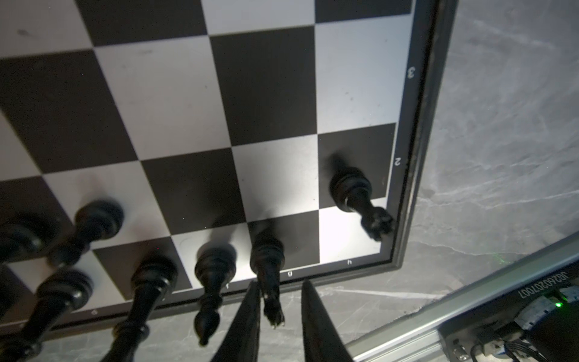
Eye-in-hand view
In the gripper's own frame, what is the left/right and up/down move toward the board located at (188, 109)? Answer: left by 3.3 centimetres, up by 7.5 centimetres
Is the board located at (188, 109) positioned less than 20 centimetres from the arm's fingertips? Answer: yes
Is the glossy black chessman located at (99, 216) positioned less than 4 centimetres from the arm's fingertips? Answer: no
